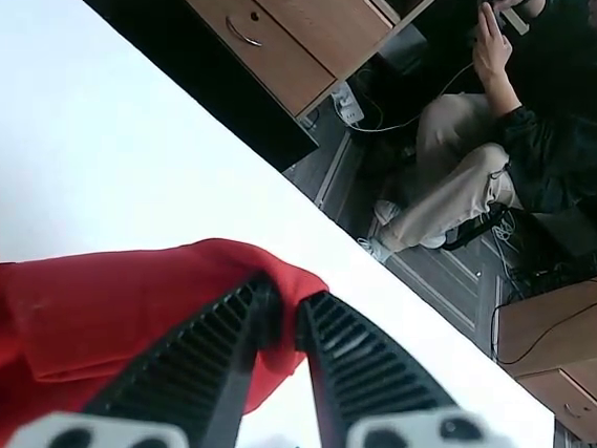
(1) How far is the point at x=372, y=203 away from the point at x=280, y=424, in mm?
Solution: 1412
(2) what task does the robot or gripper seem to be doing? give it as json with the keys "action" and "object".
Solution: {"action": "gripping and moving or folding", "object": "red cloth"}
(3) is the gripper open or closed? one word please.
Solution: closed
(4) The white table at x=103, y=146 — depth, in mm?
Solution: 352
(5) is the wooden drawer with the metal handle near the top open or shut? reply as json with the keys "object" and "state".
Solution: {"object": "wooden drawer", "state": "shut"}
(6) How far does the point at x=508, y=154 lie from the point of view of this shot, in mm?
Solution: 1235
